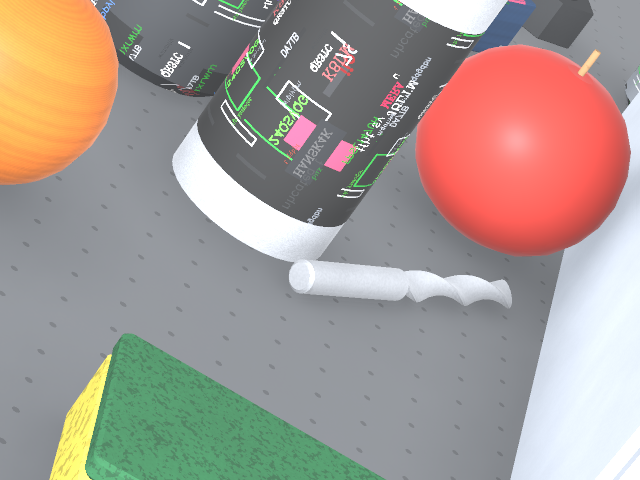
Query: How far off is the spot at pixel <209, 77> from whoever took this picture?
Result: 76.7 cm
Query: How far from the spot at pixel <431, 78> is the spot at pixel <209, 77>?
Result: 10.1 cm
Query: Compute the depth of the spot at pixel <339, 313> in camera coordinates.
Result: 71.2 cm
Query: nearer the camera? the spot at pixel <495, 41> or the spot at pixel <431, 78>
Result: the spot at pixel <431, 78>
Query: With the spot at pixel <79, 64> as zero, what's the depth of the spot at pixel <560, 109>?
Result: 16.7 cm
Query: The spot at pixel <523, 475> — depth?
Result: 67.6 cm
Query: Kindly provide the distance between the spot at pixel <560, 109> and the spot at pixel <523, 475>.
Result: 15.7 cm
